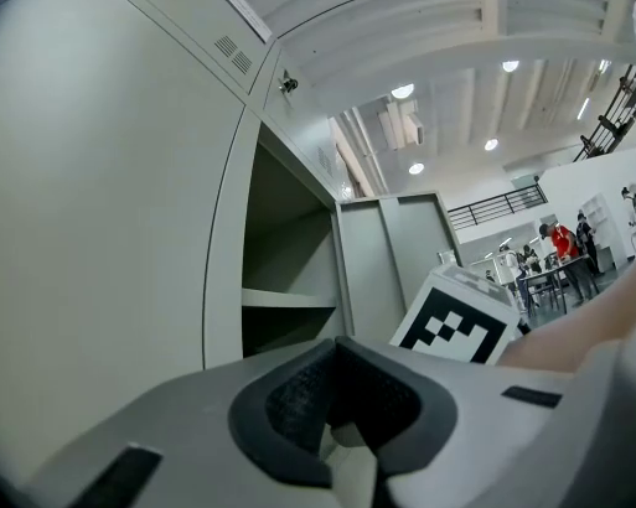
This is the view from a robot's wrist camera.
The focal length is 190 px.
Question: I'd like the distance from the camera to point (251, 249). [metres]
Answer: around 0.60 m

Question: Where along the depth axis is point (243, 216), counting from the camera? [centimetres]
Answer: around 16 cm

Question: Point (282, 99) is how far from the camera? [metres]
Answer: around 0.29 m

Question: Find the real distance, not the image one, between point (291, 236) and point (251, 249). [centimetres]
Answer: around 17 cm

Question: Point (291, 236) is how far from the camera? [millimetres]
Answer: around 522 mm

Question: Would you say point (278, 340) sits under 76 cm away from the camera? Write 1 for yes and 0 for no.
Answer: 1

